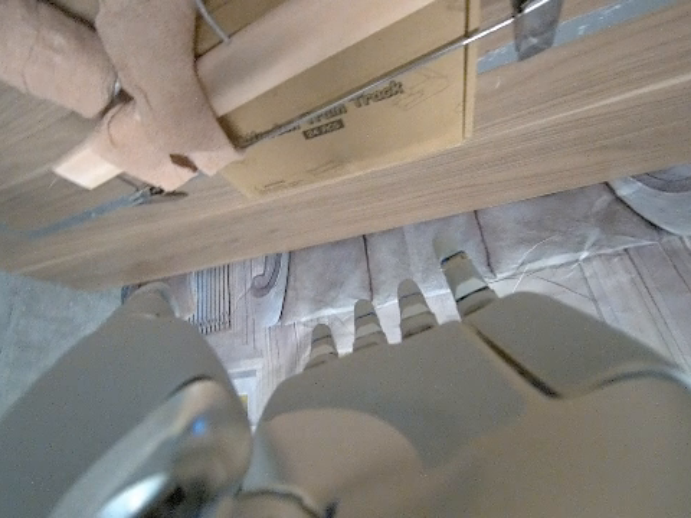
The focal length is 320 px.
Depth comparison of the surface at (x=19, y=331) and the flat cardboard box at (x=346, y=87): the farther is the surface at (x=19, y=331).
The straight-line distance between the surface at (x=605, y=308) and the flat cardboard box at (x=346, y=87) is 406 mm.
Going straight from the surface at (x=439, y=213) to the surface at (x=167, y=20) covers 405 mm.
The surface at (x=313, y=200) is at a depth of 423 mm.
